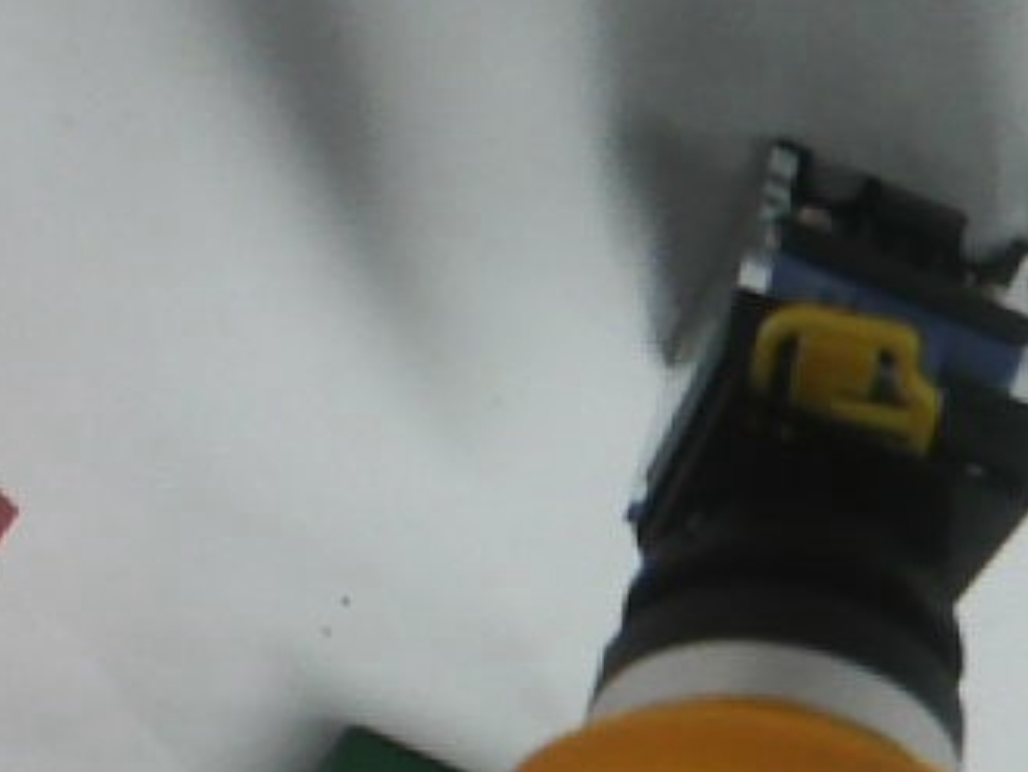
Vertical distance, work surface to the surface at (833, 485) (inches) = 1.5
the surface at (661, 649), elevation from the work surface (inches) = 2.3
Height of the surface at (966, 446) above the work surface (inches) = 1.3
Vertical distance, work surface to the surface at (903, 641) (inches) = 2.1
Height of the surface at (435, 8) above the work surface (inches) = 0.0
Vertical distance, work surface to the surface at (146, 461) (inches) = 0.0
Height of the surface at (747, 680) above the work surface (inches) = 2.5
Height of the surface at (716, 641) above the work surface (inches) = 2.3
